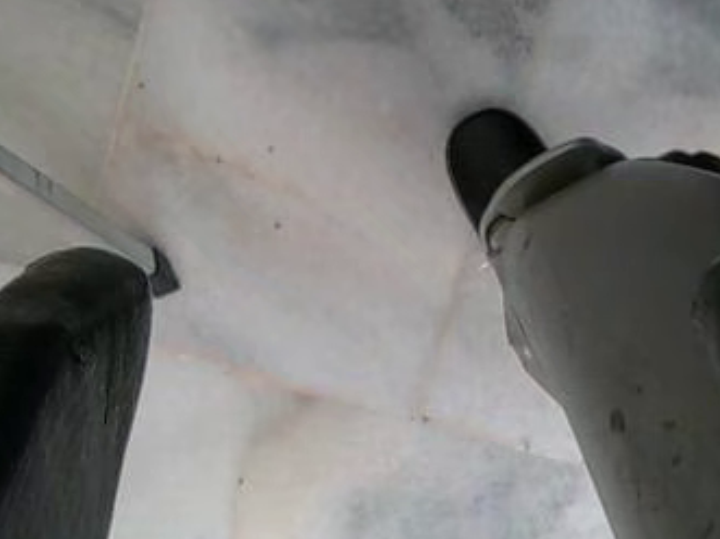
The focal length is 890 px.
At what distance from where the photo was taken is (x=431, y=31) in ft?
1.98

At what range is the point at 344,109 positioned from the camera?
61.9cm

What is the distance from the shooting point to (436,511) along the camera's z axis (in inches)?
26.56

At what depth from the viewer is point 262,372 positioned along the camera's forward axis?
66.3cm

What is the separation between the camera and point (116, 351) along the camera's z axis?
8.8 cm

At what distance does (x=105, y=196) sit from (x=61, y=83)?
8.7 cm

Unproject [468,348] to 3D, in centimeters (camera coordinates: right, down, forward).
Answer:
(8.0, 5.8, 64.5)

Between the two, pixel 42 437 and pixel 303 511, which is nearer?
pixel 42 437

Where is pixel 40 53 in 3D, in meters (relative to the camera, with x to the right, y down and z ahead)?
(-0.230, -0.156, 0.628)

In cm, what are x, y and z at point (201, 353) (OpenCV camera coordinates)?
(-11.8, 6.2, 66.4)

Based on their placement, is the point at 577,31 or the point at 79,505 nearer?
the point at 79,505

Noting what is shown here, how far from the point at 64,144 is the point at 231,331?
0.603 ft

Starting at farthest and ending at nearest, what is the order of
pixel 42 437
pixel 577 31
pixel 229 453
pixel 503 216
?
1. pixel 229 453
2. pixel 577 31
3. pixel 503 216
4. pixel 42 437

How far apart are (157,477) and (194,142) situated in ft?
0.85

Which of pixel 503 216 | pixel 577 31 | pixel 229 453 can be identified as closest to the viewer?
pixel 503 216

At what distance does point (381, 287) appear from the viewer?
64.2 centimetres

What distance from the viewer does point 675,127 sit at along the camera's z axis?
0.60 m

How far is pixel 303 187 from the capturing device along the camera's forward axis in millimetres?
633

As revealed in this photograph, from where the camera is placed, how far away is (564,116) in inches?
23.97

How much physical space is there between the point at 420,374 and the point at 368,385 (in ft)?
0.13

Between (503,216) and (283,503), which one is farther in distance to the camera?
(283,503)

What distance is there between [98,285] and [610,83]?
1.857ft

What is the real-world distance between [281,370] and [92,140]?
0.717 feet
